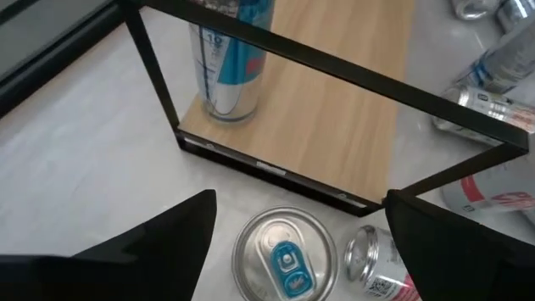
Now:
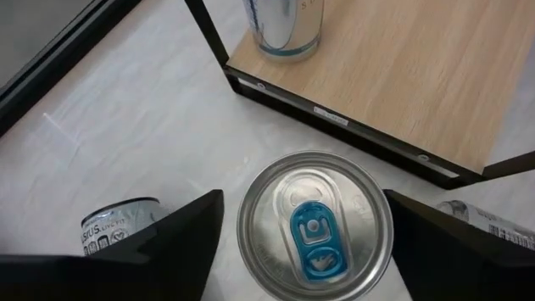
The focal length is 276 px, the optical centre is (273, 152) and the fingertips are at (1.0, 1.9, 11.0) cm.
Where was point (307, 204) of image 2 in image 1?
[282, 243]
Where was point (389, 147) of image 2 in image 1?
[318, 189]
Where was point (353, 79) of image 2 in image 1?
[285, 139]
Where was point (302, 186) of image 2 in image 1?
[277, 231]
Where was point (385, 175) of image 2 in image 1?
[318, 211]
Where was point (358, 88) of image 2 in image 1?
[290, 146]
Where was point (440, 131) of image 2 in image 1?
[351, 177]
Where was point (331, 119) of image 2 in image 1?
[270, 171]
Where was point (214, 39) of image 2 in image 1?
[169, 104]
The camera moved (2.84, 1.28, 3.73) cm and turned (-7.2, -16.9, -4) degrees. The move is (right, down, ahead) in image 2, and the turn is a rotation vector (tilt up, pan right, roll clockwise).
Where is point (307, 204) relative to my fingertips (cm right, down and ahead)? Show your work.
In image 1: (282, 243)
Lens distortion: small
Corrected for the turn = (282, 243) rotated by (7.2, 16.9, 4) degrees = (360, 213)
Disparity in x = 360 - 307 = 53 px
Pixels from centre = 360 - 273 = 87 px
Depth = (focal length * move right - pixels from centre * move ahead) / disparity = (276 * 2.84 - 87 * 3.73) / 53 = (783.84 - 324.51) / 53 = 459.33 / 53 = 8.7 cm
Right of the camera = (x - centre x) * depth / focal length = (307 - 273) * 8.7 / 276 = 1.1 cm
Down from the camera = (y - centre y) * depth / focal length = (204 - 152) * 8.7 / 276 = 1.6 cm
From the fingertips = (right, down, depth) - fingertips = (1.1, 1.6, 8.7) - (1.0, 1.9, 11.0) = (0.1, -0.3, -2.3) cm
Would the fingertips close on that exact spot? maybe
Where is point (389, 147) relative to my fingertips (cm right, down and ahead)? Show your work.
In image 1: (318, 189)
Lens distortion: small, but the point shifts too little to triangulate reliably
Depth ≈ 20.2 cm
Right of the camera = (x - centre x) * depth / focal length = (389 - 273) * 20.2 / 276 = 8.5 cm
Down from the camera = (y - centre y) * depth / focal length = (147 - 152) * 20.2 / 276 = -0.4 cm
From the fingertips = (right, down, depth) - fingertips = (8.5, -0.4, 20.2) - (1.0, 1.9, 11.0) = (7.5, -2.3, 9.2) cm
Would the fingertips close on that exact spot? no
